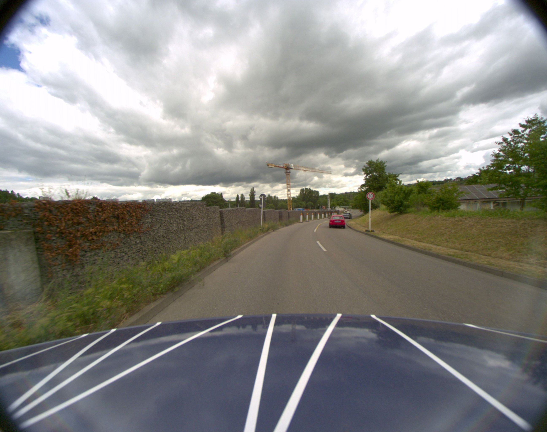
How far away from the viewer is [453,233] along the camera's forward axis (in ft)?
29.6

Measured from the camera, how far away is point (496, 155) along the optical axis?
29.7 ft

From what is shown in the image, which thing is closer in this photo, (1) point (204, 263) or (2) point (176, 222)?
(1) point (204, 263)

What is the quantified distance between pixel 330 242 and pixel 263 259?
542cm

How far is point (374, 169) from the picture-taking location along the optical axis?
45.1 meters

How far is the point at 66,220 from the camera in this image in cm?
324

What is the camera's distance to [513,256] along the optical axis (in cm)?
588

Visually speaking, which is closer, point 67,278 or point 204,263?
point 67,278

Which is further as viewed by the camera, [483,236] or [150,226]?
[483,236]

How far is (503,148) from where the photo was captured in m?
8.84

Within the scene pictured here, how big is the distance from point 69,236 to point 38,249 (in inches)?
16.6

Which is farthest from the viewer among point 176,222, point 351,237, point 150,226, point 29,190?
point 351,237

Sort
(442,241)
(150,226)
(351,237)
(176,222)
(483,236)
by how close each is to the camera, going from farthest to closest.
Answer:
1. (351,237)
2. (442,241)
3. (483,236)
4. (176,222)
5. (150,226)

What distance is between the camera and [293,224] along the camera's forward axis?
26.3 metres

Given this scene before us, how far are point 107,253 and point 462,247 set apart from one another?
11.6 metres

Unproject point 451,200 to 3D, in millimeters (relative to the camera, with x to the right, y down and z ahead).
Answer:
(11682, -1156, 12646)

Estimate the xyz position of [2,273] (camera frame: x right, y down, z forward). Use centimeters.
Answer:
(-370, 75, 261)

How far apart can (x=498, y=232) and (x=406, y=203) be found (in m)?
9.59

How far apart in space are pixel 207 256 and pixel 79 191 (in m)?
3.45

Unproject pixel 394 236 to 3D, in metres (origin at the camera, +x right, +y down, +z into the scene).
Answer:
(7.95, 1.21, 12.77)

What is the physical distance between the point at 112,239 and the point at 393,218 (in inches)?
759

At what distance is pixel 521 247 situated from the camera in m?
6.04

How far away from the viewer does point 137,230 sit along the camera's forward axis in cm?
479
